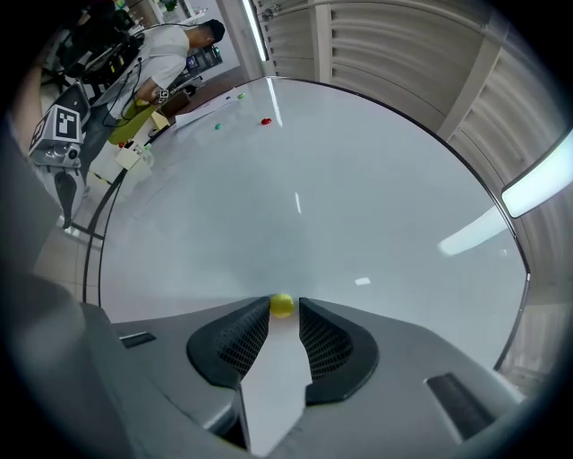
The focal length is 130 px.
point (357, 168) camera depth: 15.4 cm.
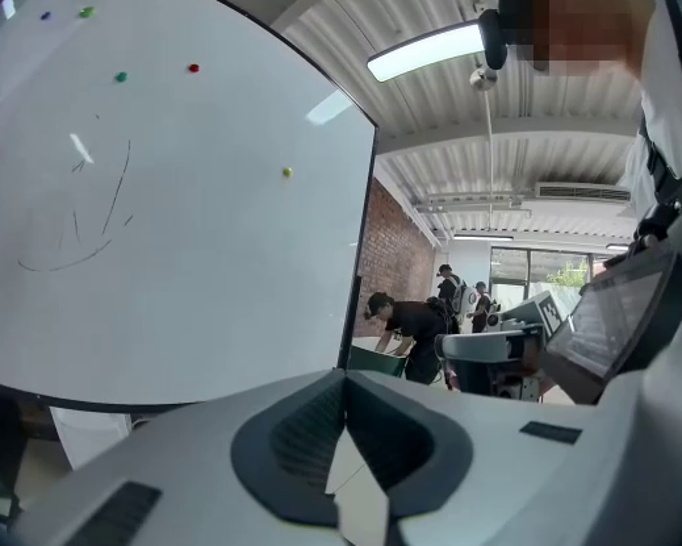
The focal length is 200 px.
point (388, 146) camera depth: 217.5 cm.
